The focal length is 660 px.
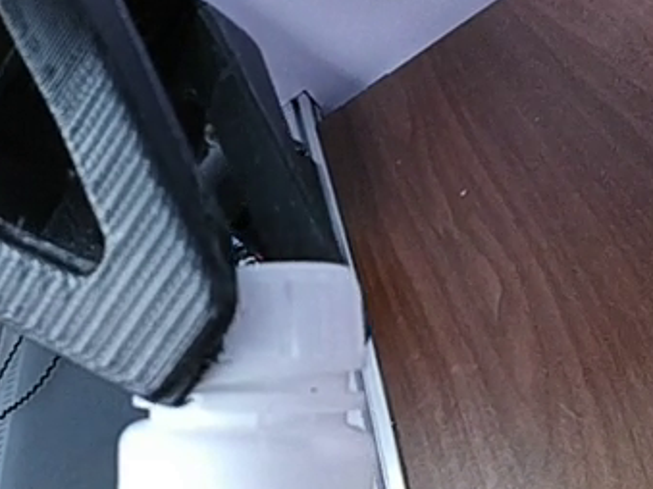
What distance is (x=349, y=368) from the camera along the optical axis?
0.246 feet

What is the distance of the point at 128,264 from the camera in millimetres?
61

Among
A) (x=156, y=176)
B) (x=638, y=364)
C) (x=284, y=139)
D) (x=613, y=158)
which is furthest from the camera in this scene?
(x=613, y=158)

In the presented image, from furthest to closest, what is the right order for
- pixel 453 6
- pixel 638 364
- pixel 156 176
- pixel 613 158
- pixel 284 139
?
pixel 453 6
pixel 613 158
pixel 638 364
pixel 284 139
pixel 156 176

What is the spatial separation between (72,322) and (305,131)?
611mm

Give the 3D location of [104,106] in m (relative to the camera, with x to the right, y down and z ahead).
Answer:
(-0.023, -0.015, 0.065)

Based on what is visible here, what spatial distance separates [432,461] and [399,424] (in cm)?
3.7

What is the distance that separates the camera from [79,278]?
0.202 feet

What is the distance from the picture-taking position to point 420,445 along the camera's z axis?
386 millimetres

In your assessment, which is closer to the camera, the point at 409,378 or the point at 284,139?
the point at 284,139

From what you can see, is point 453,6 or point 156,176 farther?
point 453,6

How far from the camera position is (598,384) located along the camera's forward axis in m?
0.34

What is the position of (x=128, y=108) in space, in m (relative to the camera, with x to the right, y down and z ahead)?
(-0.020, -0.014, 0.065)

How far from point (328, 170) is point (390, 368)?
0.765ft

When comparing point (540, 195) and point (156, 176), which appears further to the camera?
point (540, 195)

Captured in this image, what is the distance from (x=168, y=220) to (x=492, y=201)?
429 mm

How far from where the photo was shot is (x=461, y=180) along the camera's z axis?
1.629 ft

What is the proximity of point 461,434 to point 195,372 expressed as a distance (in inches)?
13.31

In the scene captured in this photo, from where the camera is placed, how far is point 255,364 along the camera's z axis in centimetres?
6.8

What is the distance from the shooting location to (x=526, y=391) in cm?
36.6

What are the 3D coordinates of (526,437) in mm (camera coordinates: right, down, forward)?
(115, 108, 349)

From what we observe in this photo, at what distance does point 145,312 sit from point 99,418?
1.913 ft

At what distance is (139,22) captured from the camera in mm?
121
